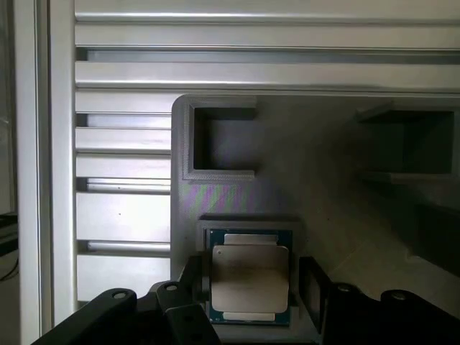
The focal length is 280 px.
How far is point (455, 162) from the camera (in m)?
0.123
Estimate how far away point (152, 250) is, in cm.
17.4
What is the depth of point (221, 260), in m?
0.151
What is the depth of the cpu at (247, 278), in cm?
15.6
